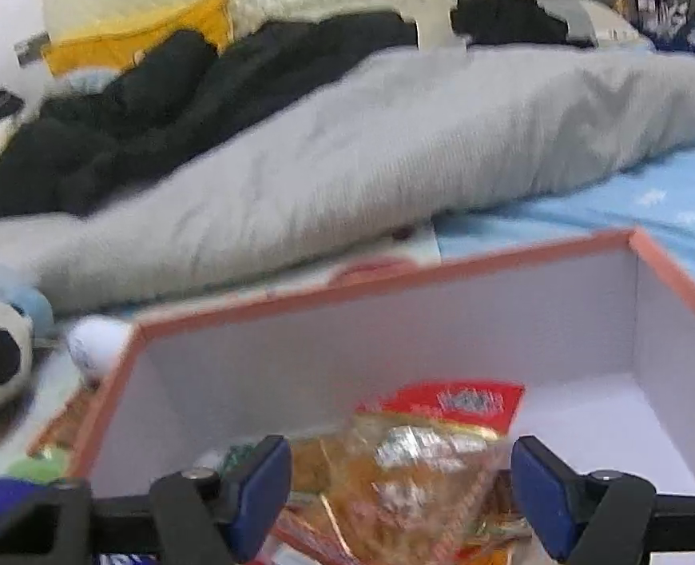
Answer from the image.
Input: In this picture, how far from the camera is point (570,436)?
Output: 356 millimetres
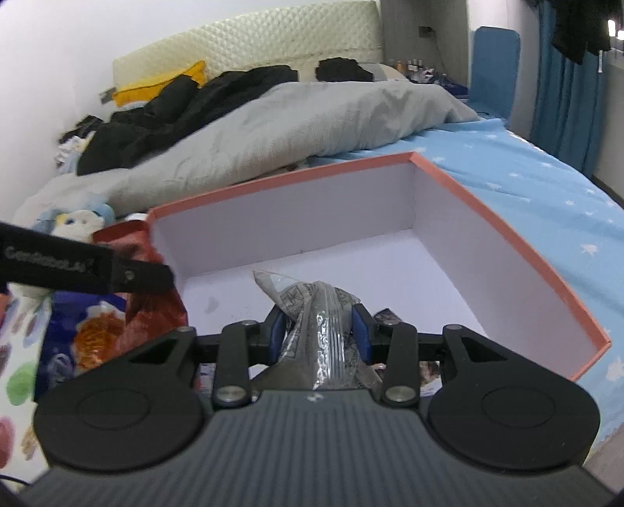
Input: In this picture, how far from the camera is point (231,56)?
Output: 1477 millimetres
